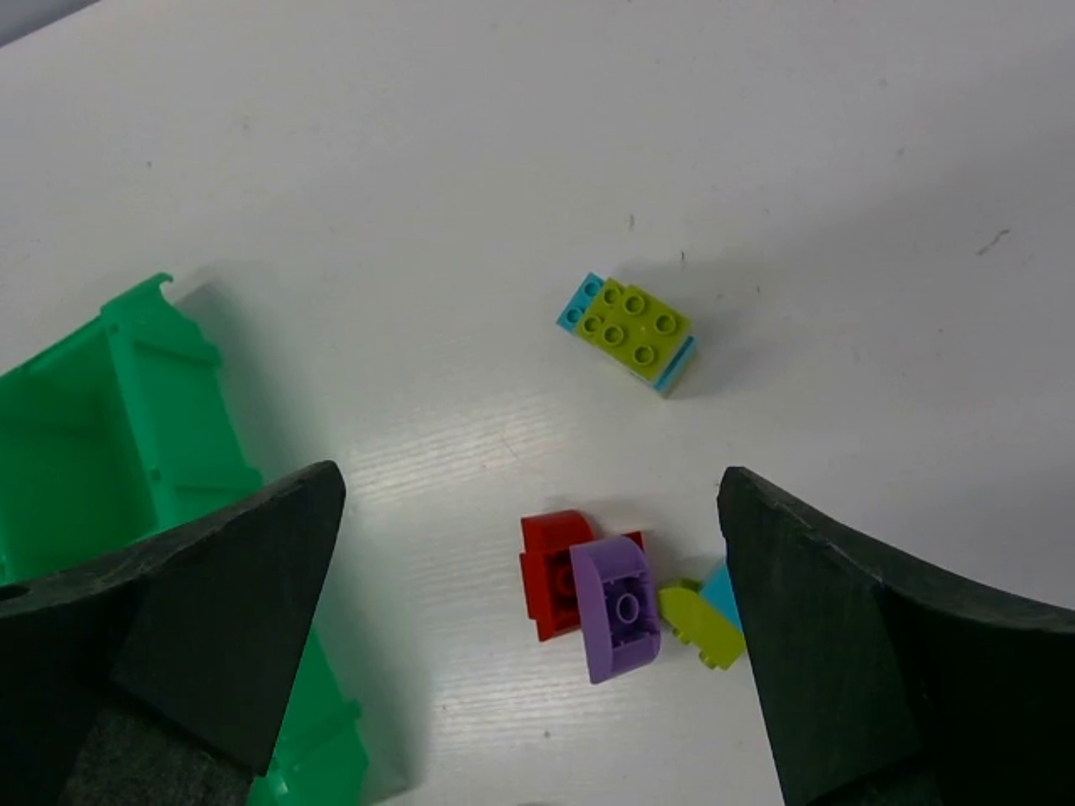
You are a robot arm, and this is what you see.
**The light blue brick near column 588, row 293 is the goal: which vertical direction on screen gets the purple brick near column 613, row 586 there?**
Up.

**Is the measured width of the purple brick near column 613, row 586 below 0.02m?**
No.

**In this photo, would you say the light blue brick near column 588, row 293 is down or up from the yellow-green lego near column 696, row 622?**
Up.

